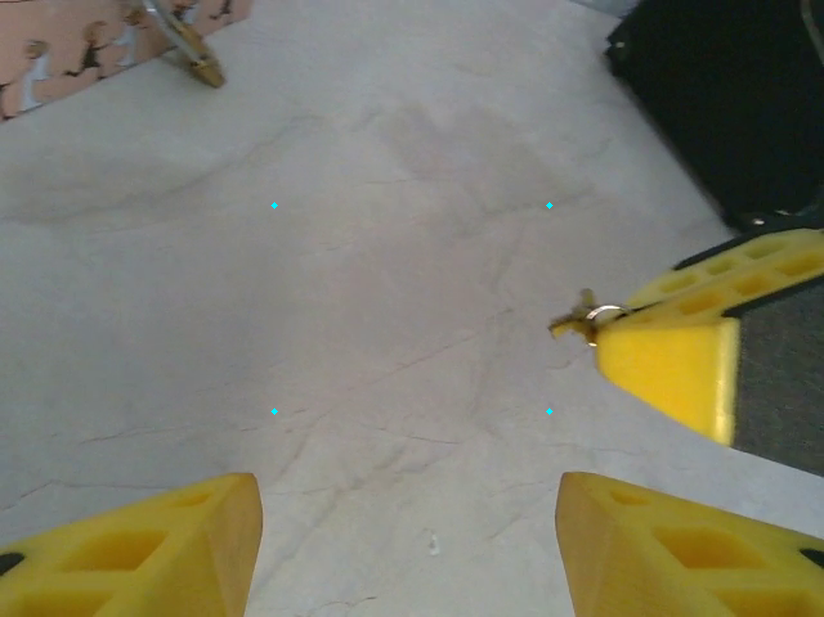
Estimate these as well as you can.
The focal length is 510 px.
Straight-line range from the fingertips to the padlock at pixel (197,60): 0.284 m.
